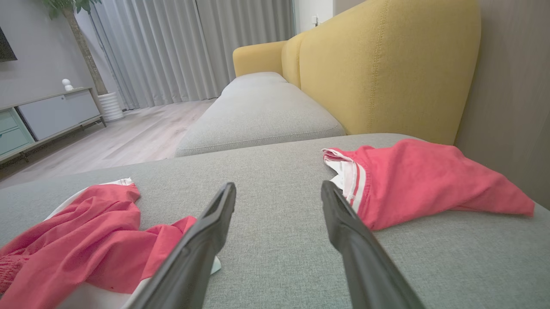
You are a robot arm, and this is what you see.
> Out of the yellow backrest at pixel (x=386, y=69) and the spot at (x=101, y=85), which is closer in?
The yellow backrest at pixel (x=386, y=69).
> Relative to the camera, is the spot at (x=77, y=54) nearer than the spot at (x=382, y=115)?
No.
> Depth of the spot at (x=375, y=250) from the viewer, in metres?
Around 0.07 meters.
